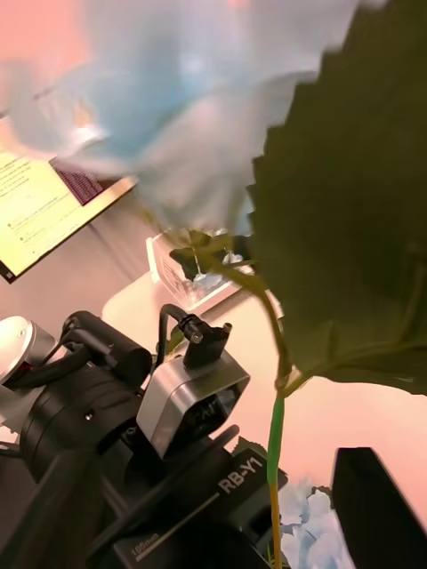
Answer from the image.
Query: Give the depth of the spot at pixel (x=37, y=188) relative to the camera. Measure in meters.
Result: The camera sees the spot at pixel (x=37, y=188) at a depth of 1.51 m.
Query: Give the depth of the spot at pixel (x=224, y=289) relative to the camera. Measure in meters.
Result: The estimated depth of the spot at pixel (x=224, y=289) from the camera is 0.65 m.
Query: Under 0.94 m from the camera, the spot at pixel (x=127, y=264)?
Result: No
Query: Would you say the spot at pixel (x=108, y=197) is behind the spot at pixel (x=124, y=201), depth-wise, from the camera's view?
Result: No
